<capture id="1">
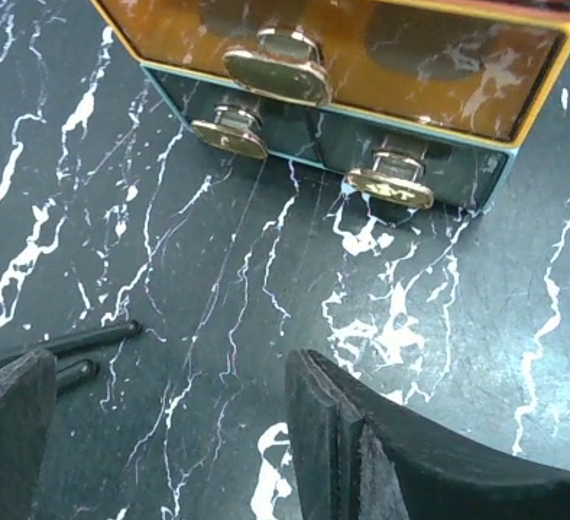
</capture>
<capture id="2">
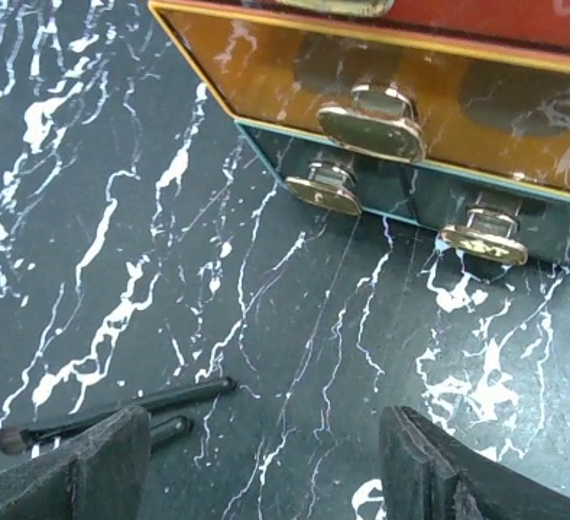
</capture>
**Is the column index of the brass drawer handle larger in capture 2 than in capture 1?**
Yes

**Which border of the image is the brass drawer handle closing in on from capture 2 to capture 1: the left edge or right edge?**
Left edge

